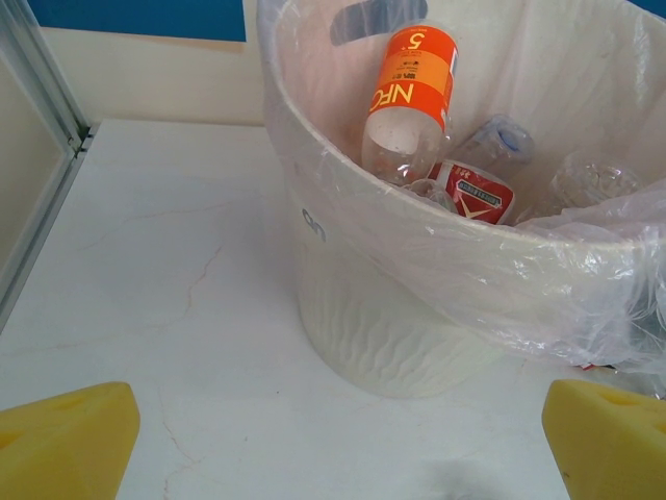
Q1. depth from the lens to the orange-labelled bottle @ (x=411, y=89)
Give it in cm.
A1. 28.3 centimetres

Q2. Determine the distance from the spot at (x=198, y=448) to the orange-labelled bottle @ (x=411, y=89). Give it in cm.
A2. 35.1 centimetres

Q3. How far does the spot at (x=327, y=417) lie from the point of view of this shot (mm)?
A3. 392 millimetres

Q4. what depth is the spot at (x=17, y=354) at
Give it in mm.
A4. 401 millimetres

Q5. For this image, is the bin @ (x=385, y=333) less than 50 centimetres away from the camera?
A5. yep

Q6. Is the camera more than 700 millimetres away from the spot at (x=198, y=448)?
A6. nope

